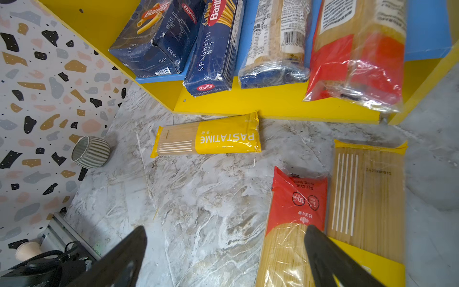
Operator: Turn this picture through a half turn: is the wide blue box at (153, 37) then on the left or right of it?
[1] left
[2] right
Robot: [2] right
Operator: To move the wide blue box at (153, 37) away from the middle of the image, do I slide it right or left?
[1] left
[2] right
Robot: [1] left
